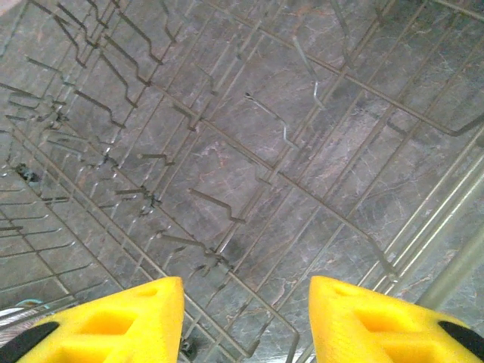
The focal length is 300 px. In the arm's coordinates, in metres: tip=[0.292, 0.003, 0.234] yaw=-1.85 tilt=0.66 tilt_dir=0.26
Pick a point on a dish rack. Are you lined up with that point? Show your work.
Dish rack: at (244, 149)
Where the gripper would land if lowered vertically: (327, 235)
Offset right in the picture ≈ -0.078 m
Offset up in the picture ≈ 0.088 m
Picture right, in the arm's axes = (cos(yaw), sin(yaw)) = (cos(-1.85), sin(-1.85)) = (-0.276, -0.961)
Picture up, in the arm's axes = (-sin(yaw), cos(yaw)) = (0.961, -0.276)
Move = offset right · picture right + offset up · picture up = -0.078 · (-0.276, -0.961) + 0.088 · (0.961, -0.276) = (0.106, 0.051) m
Target = tip + move = (0.292, 0.003) + (0.106, 0.051) = (0.398, 0.054) m
Distance to move = √(0.106² + 0.051²) = 0.118 m
Lined up (within 0.02 m)? 0.118 ≥ 0.02, so no
